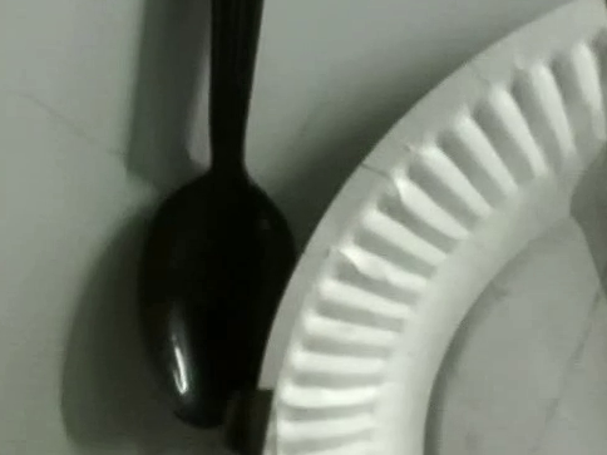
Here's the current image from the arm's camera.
The estimated depth of point x=53, y=172 from the camera is 22cm.
The camera depth at point x=203, y=355 is 21cm.
From the lens, point x=602, y=39 is about 19cm away.
Looking through the camera, point x=16, y=72 is about 21cm away.
Along the camera's viewing axis, point x=44, y=257 is 22cm out.
The distance between the lens and point x=343, y=30 is 21cm.
In camera coordinates, point x=350, y=72 has a depth of 21cm.
Point x=53, y=172 and point x=602, y=39 are 13cm apart.
